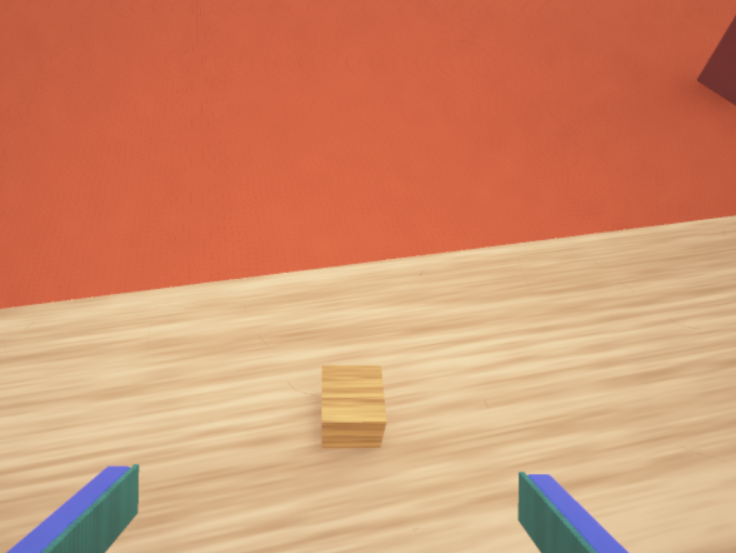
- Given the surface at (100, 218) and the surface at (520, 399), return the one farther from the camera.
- the surface at (100, 218)
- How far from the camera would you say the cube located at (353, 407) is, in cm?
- 20.7 cm
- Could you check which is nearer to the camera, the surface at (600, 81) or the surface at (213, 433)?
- the surface at (213, 433)
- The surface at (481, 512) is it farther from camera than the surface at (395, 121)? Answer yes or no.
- no
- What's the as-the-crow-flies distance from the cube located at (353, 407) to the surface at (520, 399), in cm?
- 9.5 cm
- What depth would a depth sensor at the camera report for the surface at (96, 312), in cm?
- 26.2 cm
